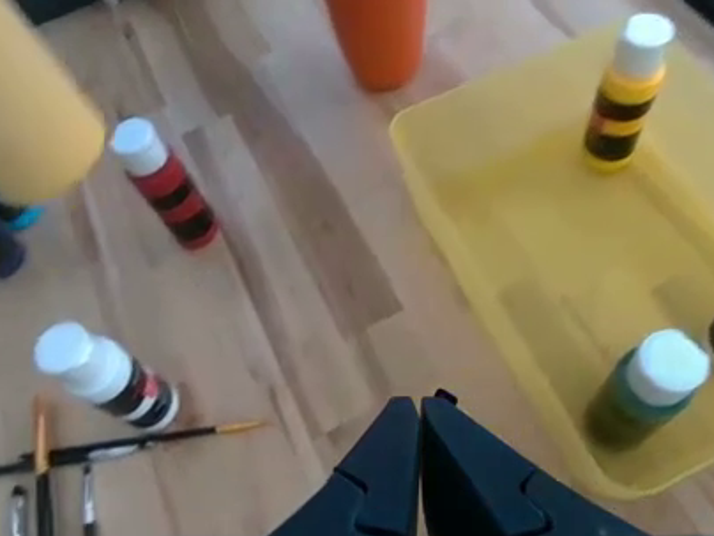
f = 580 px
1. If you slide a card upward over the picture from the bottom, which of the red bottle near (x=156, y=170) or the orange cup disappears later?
the orange cup
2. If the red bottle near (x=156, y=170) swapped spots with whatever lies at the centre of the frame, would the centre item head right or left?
left
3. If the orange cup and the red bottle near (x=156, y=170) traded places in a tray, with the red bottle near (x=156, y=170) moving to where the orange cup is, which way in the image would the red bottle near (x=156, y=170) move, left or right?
right
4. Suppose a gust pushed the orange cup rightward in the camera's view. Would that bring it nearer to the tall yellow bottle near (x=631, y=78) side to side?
yes
